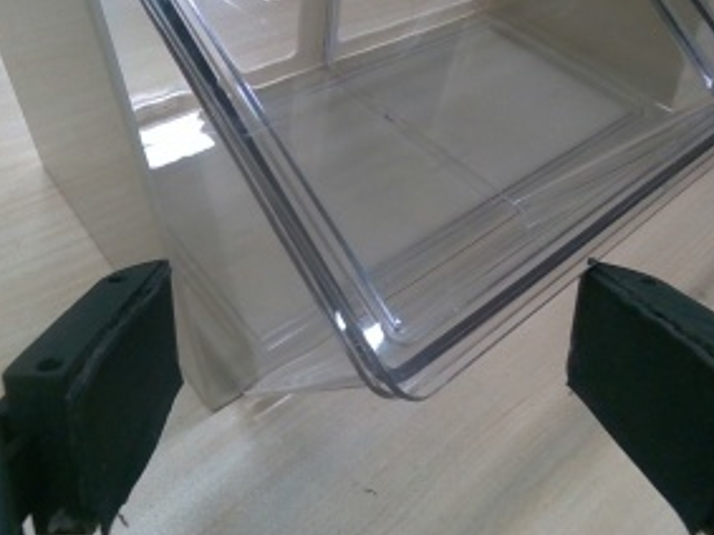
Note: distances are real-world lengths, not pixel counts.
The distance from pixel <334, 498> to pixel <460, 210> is 0.120 meters.
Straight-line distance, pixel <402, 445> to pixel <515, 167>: 0.137 meters.
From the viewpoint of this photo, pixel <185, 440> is 0.145 meters away.
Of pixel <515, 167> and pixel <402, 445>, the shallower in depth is pixel <402, 445>.
